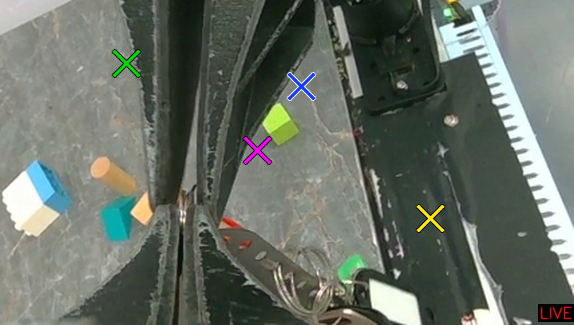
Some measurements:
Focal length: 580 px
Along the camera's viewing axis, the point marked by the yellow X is forty-eight centimetres out.
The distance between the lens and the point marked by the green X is seventy centimetres.
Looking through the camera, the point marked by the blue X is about fifty-nine centimetres away.
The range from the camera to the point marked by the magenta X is fifty-seven centimetres.
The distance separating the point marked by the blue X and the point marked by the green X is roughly twenty-five centimetres.
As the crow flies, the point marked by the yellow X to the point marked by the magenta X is eighteen centimetres.
